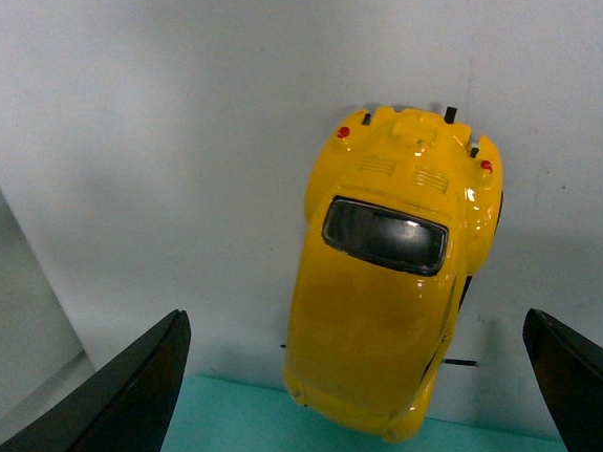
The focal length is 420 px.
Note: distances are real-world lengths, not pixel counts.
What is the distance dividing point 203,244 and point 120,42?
69 mm

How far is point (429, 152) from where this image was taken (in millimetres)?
82

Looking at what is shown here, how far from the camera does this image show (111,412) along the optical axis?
0.068 m

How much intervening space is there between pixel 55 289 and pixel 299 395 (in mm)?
155

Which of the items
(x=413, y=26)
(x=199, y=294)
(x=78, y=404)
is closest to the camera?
(x=78, y=404)

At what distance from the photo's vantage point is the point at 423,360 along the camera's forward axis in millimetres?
83

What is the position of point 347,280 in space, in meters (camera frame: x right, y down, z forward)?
(0.009, 0.011, 0.081)

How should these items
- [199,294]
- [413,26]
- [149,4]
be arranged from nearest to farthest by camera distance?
[413,26]
[149,4]
[199,294]

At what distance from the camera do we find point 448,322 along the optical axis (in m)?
0.084

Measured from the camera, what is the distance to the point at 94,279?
18.9 centimetres

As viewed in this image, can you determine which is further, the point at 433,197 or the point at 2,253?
the point at 2,253

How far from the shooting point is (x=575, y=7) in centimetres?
8.4

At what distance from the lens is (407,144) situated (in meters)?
0.083

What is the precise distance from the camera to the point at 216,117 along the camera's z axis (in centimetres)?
12.5

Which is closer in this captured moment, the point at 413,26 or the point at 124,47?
the point at 413,26

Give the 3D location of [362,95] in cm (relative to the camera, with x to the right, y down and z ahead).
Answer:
(1.6, -3.3, 10.7)

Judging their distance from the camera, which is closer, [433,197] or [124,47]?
[433,197]

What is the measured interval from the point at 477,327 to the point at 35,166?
0.171 m

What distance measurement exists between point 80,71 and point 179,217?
5.6 centimetres

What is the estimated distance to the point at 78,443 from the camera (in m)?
0.062

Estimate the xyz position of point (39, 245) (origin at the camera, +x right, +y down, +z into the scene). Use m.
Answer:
(-0.120, 0.009, 0.194)

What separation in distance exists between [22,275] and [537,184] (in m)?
0.208

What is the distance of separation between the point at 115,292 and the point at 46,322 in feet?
0.150
